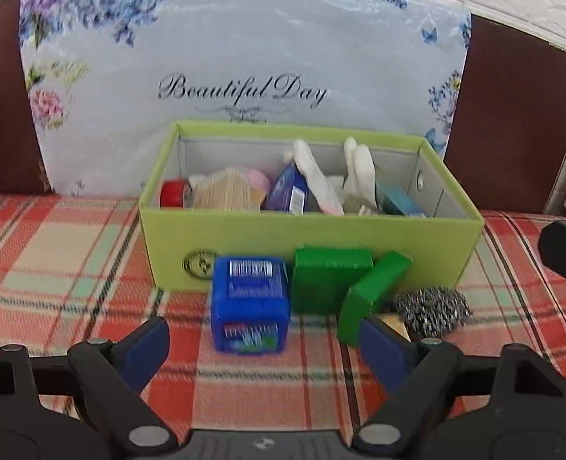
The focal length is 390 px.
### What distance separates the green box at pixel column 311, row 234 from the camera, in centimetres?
Approx. 29.2 cm

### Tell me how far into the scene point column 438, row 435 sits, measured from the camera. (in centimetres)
Approx. 5.9 cm

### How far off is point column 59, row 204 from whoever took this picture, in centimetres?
Approx. 41.3 cm

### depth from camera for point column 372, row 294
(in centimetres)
Approx. 26.8 cm

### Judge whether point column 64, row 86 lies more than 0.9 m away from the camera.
No

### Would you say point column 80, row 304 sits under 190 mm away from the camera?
No

